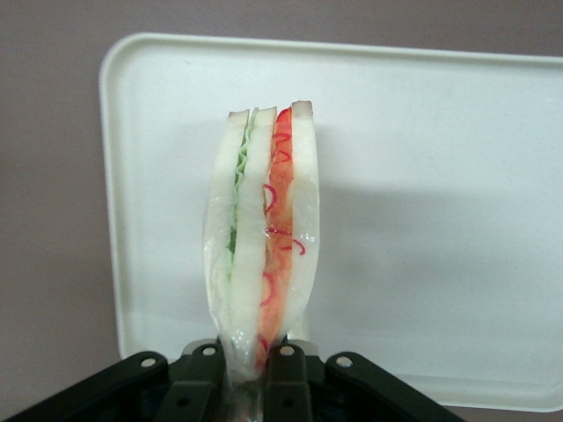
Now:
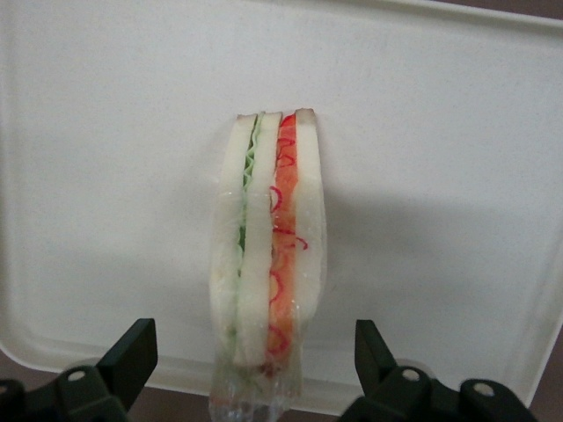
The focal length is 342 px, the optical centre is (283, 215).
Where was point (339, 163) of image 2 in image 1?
[416, 190]
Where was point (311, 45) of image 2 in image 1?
[389, 95]
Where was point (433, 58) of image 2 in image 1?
[492, 97]
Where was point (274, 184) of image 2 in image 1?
moved
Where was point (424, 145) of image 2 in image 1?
[487, 169]
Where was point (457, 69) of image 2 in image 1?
[514, 104]
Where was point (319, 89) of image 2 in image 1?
[397, 130]
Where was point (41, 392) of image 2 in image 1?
on the gripper
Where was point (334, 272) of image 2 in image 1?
[414, 281]
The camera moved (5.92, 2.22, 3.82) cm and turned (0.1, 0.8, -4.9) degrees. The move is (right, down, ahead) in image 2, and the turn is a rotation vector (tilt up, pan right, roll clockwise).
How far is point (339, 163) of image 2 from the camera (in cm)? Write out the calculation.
In image 1: (416, 190)
Lens distortion: small
With the camera's turn undone = (416, 190) rotated by (-0.1, -0.8, 4.9) degrees = (412, 202)
Shift in x = 412 - 339 = 73 px
Pixels from centre = 412 - 283 = 129 px
Depth = (focal length * move right - pixels from centre * move ahead) / shift = (342 * 5.92 - 129 * 3.82) / 73 = (2024.64 - 492.78) / 73 = 1531.86 / 73 = 21.0 cm
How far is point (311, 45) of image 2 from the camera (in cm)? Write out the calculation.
In image 1: (389, 95)
Lens distortion: small
With the camera's turn undone = (389, 95) rotated by (-0.1, -0.8, 4.9) degrees = (394, 105)
Shift in x = 394 - 311 = 83 px
Pixels from centre = 394 - 283 = 111 px
Depth = (focal length * move right - pixels from centre * move ahead) / shift = (342 * 5.92 - 111 * 3.82) / 83 = (2024.64 - 424.02) / 83 = 1600.62 / 83 = 19.3 cm
